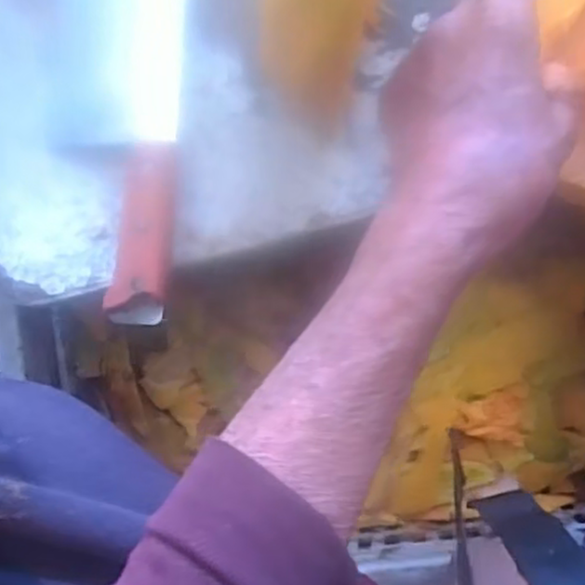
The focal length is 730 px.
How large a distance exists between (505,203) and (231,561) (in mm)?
166

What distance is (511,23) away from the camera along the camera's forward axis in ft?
0.939

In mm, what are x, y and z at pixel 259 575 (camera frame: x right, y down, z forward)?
(-11, 100, 259)

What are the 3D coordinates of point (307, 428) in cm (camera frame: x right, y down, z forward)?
(0.6, 5.0, 27.1)

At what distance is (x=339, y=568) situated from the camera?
272 mm

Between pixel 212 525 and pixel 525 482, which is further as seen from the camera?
pixel 525 482

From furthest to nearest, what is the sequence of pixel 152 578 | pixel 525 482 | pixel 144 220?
pixel 525 482, pixel 144 220, pixel 152 578

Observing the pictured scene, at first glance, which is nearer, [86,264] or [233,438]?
[233,438]

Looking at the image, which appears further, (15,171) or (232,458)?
(15,171)

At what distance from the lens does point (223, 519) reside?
26.6 cm

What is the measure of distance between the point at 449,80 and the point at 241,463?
0.168m

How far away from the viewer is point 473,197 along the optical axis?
0.275m

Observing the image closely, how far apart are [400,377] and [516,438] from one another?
0.722ft

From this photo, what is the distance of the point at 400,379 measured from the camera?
0.277 m

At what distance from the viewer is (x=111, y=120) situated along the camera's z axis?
15.49 inches

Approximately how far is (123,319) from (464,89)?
212 mm

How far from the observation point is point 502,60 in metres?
0.284

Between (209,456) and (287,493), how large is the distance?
0.119 feet

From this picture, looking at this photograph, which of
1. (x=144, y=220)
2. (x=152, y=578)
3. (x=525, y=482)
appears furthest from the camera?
(x=525, y=482)

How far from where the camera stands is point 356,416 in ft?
0.891

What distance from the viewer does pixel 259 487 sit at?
0.268 metres

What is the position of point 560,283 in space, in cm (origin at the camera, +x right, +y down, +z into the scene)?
(17.2, -0.6, 46.8)
